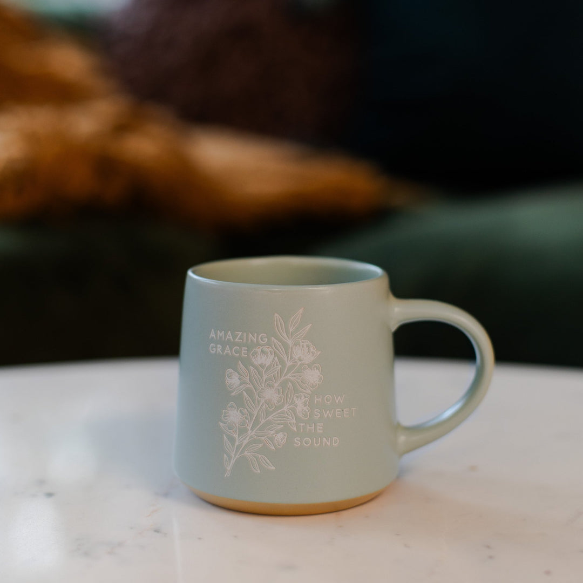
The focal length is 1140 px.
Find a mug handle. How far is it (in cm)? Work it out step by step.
Position in the image: (476, 384)
Endpoints: (443, 434), (445, 304)
Span in pixels = √((445 − 443)² + (434 − 304)²) = 130 px
True span ≈ 5.3 cm
Depth = focal length × true span / span in pixels = 1140 × 5.3 / 130 = 46.5 cm
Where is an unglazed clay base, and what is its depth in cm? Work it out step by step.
Position in the image: (285, 507)
Endpoints: (189, 486), (378, 495)
Span in pixels = √((378 − 189)² + (495 − 486)²) = 189 px
True span ≈ 7.2 cm
Depth = focal length × true span / span in pixels = 1140 × 7.2 / 189 = 43.4 cm
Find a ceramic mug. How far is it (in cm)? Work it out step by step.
Position in the image: (300, 382)
Endpoints: (176, 427), (475, 321)
Span in pixels = √((475 − 176)² + (427 − 321)²) = 317 px
True span ≈ 12.0 cm
Depth = focal length × true span / span in pixels = 1140 × 12.0 / 317 = 43.2 cm
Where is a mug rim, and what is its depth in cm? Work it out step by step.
Position in the image: (290, 260)
Endpoints: (187, 272), (385, 272)
Span in pixels = 385 − 187 = 198 px
True span ≈ 8.4 cm
Depth = focal length × true span / span in pixels = 1140 × 8.4 / 198 = 48.4 cm
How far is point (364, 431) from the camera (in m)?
0.44
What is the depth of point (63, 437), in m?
0.51
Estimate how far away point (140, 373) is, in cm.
60.8
